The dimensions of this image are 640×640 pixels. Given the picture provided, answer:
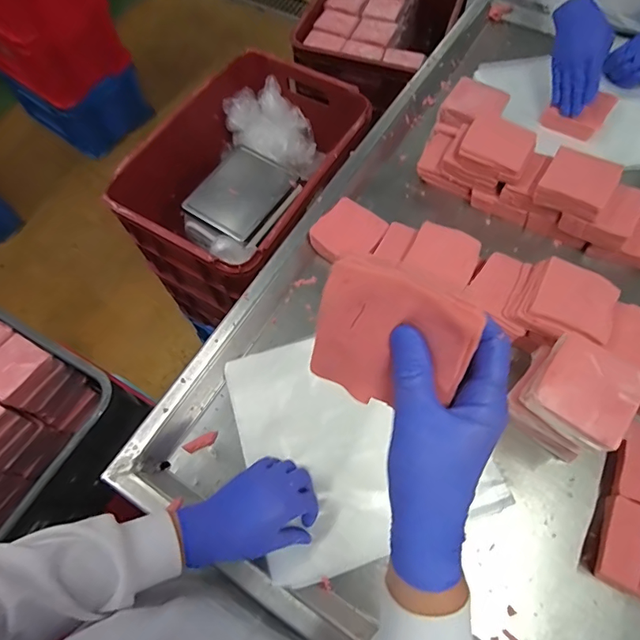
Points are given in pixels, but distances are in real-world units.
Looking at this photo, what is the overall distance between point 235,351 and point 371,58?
846 millimetres

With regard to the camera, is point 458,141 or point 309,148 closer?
point 458,141

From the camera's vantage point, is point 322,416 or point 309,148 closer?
point 322,416

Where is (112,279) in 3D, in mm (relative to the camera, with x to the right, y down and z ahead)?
(-785, -154, 1682)

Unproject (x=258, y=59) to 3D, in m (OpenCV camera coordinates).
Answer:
(-0.139, -0.590, 1.006)

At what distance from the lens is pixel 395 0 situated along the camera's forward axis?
3.781 feet

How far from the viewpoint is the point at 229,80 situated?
100.4 centimetres

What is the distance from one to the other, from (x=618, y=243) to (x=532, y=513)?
0.39 m

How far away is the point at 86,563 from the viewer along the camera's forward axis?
0.39 metres

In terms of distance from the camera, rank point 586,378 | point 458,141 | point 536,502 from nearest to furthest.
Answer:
point 586,378 < point 536,502 < point 458,141

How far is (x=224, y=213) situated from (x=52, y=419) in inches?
21.19

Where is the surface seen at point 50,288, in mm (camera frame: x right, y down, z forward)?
(-1042, -121, 1720)

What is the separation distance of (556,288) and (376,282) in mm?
385

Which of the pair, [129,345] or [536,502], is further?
[129,345]

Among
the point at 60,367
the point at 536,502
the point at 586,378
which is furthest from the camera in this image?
the point at 60,367

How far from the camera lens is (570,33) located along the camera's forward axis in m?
0.72

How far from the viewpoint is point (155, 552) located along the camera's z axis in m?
0.41

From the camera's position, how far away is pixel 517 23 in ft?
3.04

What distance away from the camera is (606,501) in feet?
1.68

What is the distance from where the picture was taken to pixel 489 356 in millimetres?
254

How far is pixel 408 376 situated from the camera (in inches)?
10.00

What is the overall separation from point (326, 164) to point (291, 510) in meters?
0.65

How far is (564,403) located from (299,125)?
88.6cm
